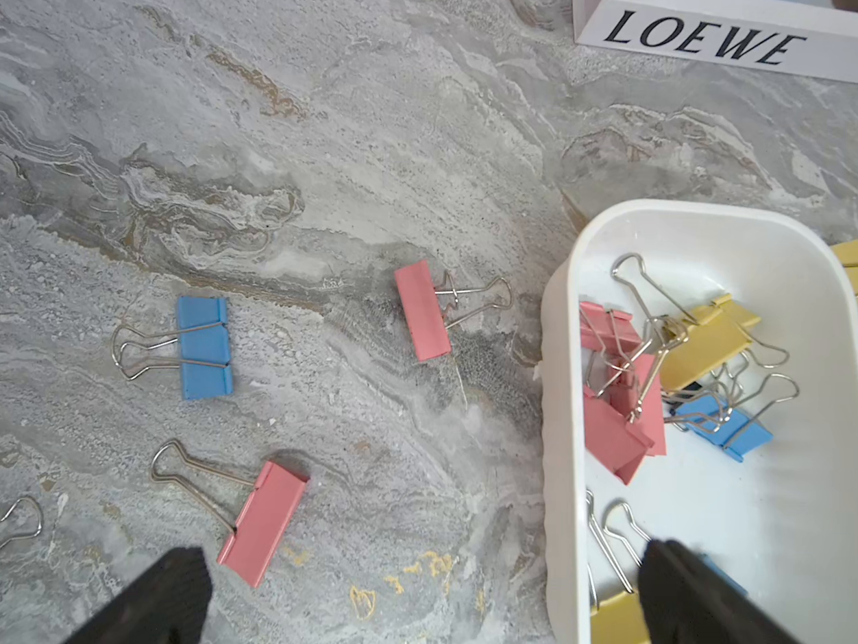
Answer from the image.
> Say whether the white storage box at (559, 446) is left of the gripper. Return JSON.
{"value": false}
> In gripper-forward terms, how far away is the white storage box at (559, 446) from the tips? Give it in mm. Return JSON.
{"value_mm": 109}
